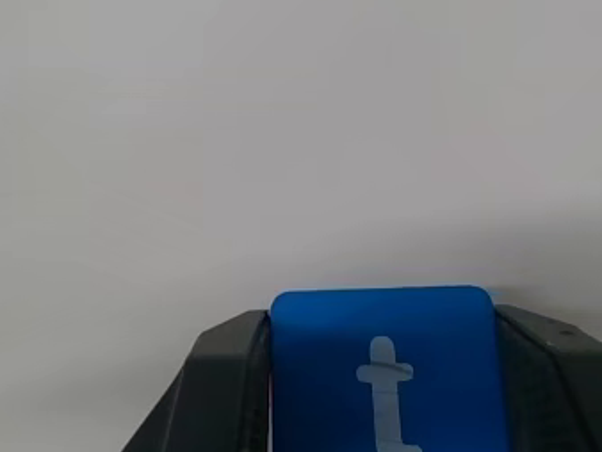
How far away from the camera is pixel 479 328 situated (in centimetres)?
9.2

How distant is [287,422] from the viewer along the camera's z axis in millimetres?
90

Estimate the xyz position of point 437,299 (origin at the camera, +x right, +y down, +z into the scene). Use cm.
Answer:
(1.8, 1.0, 9.4)

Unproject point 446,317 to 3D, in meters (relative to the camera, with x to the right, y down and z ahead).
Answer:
(0.019, 0.012, 0.093)

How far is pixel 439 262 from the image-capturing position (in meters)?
0.118

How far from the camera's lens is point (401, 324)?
0.305ft

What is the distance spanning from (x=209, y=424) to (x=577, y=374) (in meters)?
0.038

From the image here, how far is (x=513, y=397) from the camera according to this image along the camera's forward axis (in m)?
0.084

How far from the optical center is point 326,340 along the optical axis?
93 mm

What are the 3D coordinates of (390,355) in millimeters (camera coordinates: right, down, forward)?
(12, 17, 92)

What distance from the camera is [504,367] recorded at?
89 mm

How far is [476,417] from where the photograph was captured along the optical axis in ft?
0.292

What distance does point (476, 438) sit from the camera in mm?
89

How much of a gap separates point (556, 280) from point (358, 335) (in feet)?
0.133
